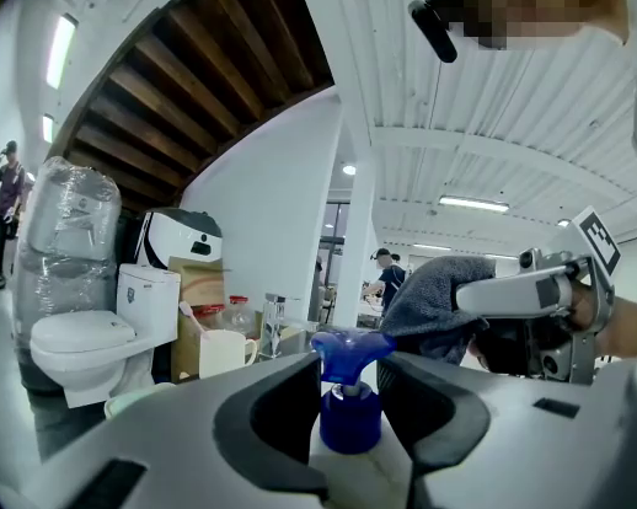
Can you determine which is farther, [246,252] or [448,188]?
[448,188]

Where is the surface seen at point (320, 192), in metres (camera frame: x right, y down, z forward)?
(0.007, -0.448, 1.314)

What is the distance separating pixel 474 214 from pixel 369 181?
2.66m

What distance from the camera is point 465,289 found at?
0.10m

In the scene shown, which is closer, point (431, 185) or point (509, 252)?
point (431, 185)

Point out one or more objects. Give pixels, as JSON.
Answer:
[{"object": "blue-topped soap dispenser", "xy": [349, 413]}]

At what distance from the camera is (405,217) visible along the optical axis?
3910 mm

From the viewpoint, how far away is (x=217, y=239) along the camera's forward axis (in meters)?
1.32

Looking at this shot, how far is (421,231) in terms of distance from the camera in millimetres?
4217

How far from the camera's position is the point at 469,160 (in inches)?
72.37

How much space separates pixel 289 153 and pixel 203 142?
833 mm

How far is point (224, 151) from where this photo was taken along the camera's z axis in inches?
62.69

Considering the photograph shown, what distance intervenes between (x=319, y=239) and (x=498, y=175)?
2785mm

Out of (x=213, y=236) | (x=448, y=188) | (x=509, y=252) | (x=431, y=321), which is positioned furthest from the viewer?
(x=509, y=252)

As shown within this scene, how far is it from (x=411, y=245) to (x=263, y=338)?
184.02 inches

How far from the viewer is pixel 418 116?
5.023 feet

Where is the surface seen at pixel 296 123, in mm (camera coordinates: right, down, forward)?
(-226, -1193, 1525)

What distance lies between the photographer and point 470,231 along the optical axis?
3725 mm
